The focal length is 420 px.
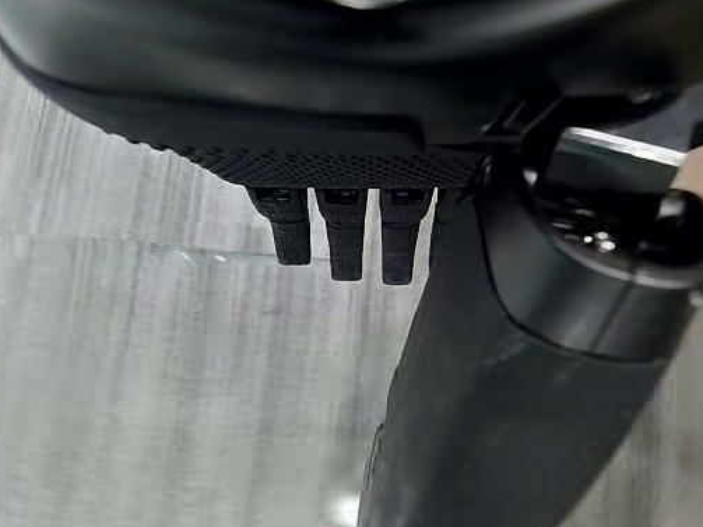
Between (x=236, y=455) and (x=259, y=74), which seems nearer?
(x=259, y=74)

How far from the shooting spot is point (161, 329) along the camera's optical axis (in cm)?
58.5

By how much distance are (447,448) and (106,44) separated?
7.2 centimetres

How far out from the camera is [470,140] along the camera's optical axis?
6.0 cm

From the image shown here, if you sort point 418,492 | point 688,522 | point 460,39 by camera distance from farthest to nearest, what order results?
point 688,522, point 418,492, point 460,39

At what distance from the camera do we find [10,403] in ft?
1.948

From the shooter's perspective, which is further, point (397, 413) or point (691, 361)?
point (691, 361)

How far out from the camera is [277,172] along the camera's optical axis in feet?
0.279

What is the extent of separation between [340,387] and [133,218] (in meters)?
0.368

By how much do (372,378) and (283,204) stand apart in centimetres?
44.2

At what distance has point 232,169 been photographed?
86 mm

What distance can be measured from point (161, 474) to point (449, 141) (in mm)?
627

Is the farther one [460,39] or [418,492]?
[418,492]

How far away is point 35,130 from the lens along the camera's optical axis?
648mm

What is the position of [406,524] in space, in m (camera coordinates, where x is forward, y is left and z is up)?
(0.082, -0.011, -0.051)

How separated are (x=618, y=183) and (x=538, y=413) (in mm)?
32

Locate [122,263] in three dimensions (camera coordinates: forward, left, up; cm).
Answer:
(60.4, 31.1, 0.0)

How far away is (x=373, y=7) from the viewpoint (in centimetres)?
4.5

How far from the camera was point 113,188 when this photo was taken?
2.039ft

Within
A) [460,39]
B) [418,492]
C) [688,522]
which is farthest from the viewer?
[688,522]

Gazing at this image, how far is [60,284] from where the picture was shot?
0.609 metres

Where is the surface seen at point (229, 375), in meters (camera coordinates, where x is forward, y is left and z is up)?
(0.565, 0.157, -0.146)

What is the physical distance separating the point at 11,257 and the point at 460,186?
0.731 metres
